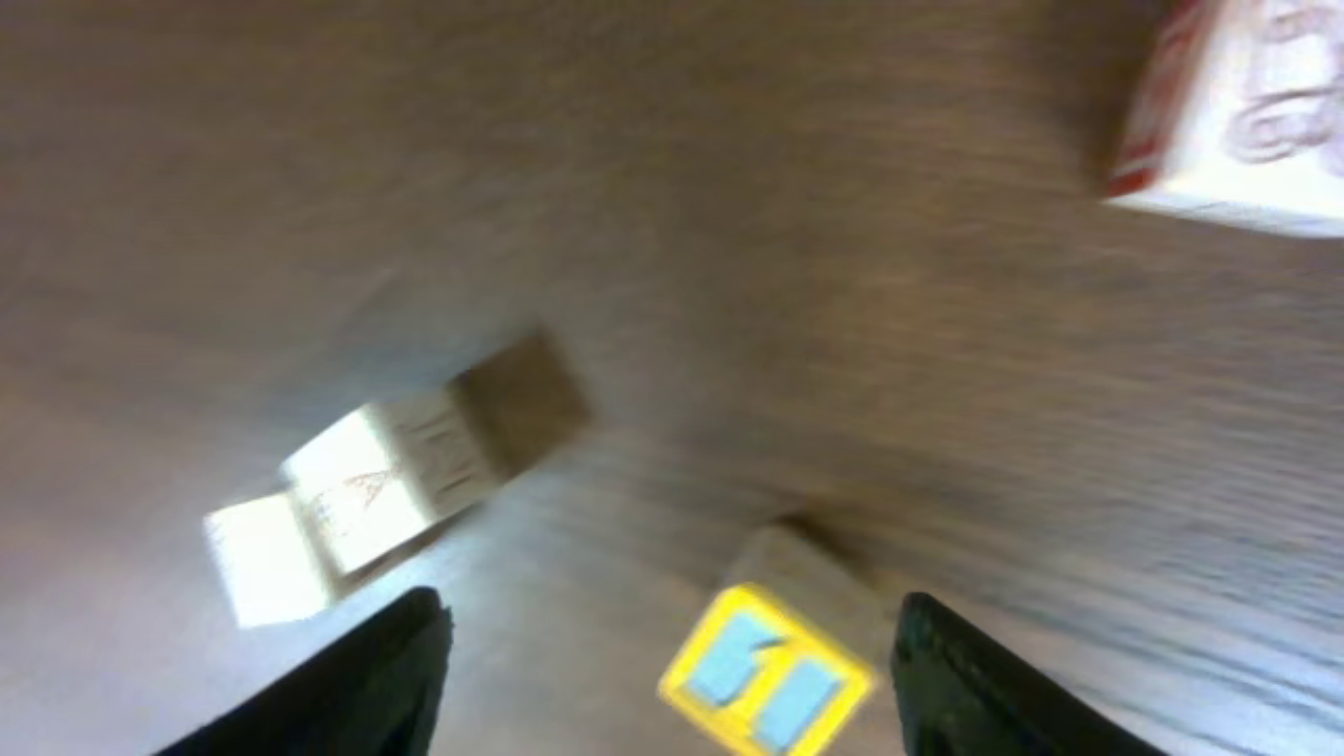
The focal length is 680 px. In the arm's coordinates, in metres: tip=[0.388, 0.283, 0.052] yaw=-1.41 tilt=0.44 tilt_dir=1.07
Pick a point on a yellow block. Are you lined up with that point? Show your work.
Yellow block: pixel (767, 683)
Going straight down, the gripper lands at: (761, 493)
Gap right in the image ≈ 0.009 m
Gap up in the image ≈ -0.026 m
Image right, in the arm's axes = (cos(yaw), sin(yaw)) = (cos(-1.41), sin(-1.41)) = (0.160, -0.987)
Image up, in the arm's axes = (-sin(yaw), cos(yaw)) = (0.987, 0.160)
Move = gap right * image right + gap up * image up = 0.009 * (0.160, -0.987) + (-0.026) * (0.987, 0.160) = (-0.024, -0.013) m
New position = tip + move = (0.388, 0.283) + (-0.024, -0.013) = (0.364, 0.270) m
Distance to move = sqrt((-0.024)^2 + (-0.013)^2) = 0.027 m
Lined up (within 0.02 m)? 0.027 >= 0.02, so no
